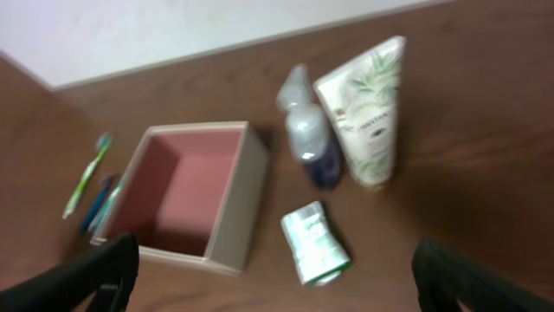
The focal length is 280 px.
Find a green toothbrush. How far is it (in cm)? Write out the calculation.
Position in the image: (105, 139)
Edges: (66, 218), (108, 133)
Size in pixels = sqrt((108 - 66)**2 + (218 - 133)**2) = 95 px
Physical size ~ 20.0 cm
Depth = focal length * physical size / size in pixels = 280 * 20.0 / 95 = 58.9 cm
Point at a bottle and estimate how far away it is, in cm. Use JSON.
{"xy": [314, 148], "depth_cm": 32.0}
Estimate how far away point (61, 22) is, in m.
0.677
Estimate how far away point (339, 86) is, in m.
0.227
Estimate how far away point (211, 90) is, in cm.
60.4
